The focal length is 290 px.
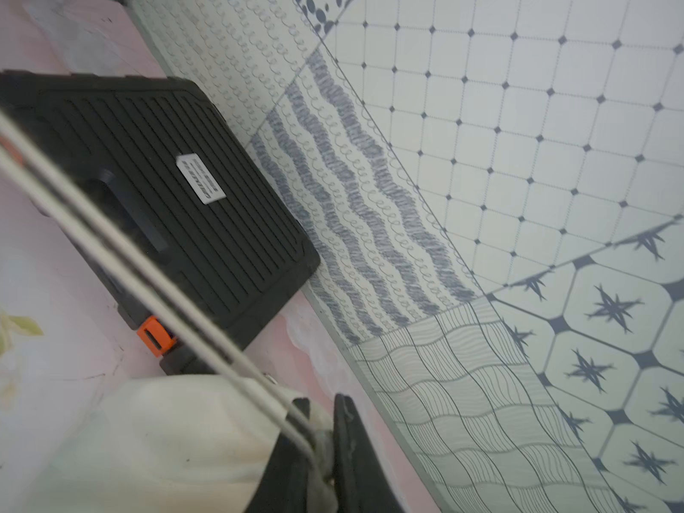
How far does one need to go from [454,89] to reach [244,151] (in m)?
0.319

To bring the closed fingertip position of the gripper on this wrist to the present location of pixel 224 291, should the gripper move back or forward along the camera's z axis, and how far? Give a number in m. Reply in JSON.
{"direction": "forward", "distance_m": 0.238}

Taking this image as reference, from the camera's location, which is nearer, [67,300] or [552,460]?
[67,300]

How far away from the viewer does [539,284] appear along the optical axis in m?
0.399

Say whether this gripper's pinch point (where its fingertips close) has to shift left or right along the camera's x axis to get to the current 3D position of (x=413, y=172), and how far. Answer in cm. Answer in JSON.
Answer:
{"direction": "right", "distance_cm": 10.7}

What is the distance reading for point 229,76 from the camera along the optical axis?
49.6 centimetres

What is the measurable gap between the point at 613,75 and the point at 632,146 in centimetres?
7.0

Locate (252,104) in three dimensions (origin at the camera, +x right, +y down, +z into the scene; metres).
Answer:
(-0.159, -0.252, 0.493)

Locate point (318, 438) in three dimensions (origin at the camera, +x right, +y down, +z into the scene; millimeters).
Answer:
(-7, 45, 78)

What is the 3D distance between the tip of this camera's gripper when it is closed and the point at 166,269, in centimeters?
27.1

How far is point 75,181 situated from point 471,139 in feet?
1.482

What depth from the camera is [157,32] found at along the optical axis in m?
0.534

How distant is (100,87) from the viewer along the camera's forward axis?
32.3 centimetres

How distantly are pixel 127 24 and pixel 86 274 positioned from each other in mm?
485

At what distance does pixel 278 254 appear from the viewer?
1.396 feet

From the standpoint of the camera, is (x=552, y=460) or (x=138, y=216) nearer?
(x=138, y=216)

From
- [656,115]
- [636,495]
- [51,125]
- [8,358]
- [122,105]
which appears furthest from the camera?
[636,495]

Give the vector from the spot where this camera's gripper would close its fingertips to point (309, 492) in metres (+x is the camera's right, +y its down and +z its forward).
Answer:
(-0.001, 0.004, -0.026)

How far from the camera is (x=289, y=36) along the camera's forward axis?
16.82 inches

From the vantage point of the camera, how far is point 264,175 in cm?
53.1

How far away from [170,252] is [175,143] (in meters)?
0.158

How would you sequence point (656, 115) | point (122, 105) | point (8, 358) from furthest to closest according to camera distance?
point (122, 105)
point (656, 115)
point (8, 358)

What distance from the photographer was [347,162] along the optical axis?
1.484ft

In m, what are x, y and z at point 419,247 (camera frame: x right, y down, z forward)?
(0.116, -0.013, 0.449)

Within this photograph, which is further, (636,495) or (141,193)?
(636,495)

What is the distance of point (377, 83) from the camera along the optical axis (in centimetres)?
39.6

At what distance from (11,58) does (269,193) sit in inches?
14.43
